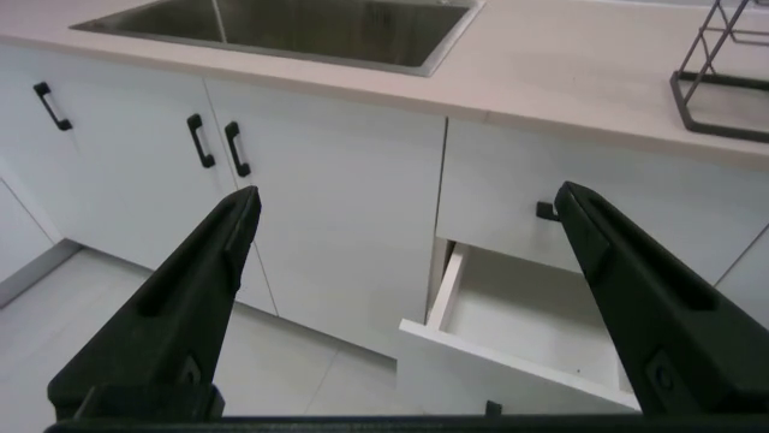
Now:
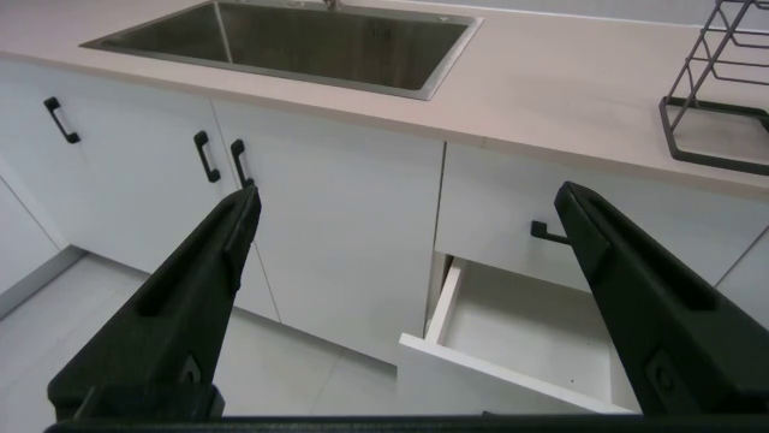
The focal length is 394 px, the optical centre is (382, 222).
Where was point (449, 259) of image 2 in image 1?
[451, 245]
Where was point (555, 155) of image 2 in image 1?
[563, 129]
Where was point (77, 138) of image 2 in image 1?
[69, 125]
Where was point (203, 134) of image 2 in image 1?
[197, 117]
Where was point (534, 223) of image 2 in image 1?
[539, 204]
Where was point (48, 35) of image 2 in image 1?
[38, 18]
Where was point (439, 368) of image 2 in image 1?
[441, 355]
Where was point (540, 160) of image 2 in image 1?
[546, 135]
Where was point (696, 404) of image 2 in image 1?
on the gripper
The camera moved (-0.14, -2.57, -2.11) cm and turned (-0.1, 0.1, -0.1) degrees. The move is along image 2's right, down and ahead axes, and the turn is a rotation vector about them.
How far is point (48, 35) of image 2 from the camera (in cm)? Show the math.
Match in image 1: (38, 18)
Lens distortion: small
Corrected for the turn = (38, 18) rotated by (0.1, -0.1, 0.1) degrees = (37, 16)
Disparity in y = 16 - 35 = -19 px
Pixels from centre = 16 - 222 = -206 px
Depth = (focal length × move down - pixels from centre × move ahead) / disparity = (394 × (-2.57) - (-206) × (-2.11)) / (-19) = (-1012.58 - 434.66) / (-19) = -1447.24 / (-19) = 76.2 cm
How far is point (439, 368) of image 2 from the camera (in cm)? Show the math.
Match in image 1: (441, 355)
Lens distortion: small
Corrected for the turn = (441, 355) rotated by (0.1, -0.1, 0.1) degrees = (440, 354)
Disparity in y = 354 - 368 = -14 px
Pixels from centre = 354 - 222 = 132 px
Depth = (focal length × move down - pixels from centre × move ahead) / disparity = (394 × (-2.57) - 132 × (-2.11)) / (-14) = (-1012.58 - (-278.52)) / (-14) = -734.06 / (-14) = 52.4 cm
